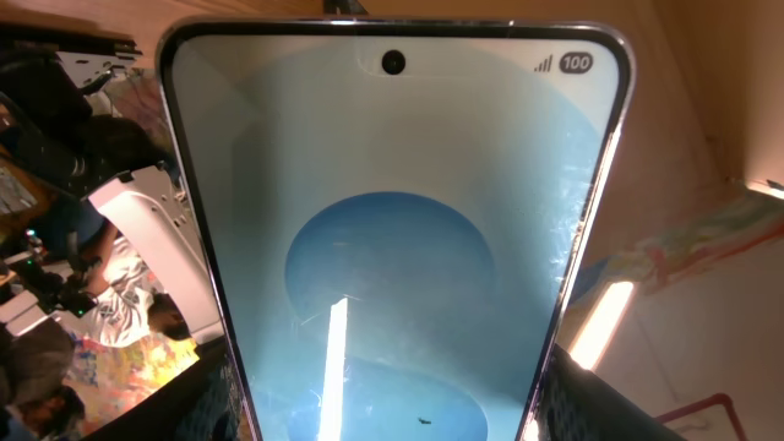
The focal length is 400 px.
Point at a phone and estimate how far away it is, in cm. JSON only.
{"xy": [396, 145], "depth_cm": 6.8}
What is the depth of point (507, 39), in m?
0.061
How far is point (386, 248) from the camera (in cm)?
7.7
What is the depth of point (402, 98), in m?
0.065
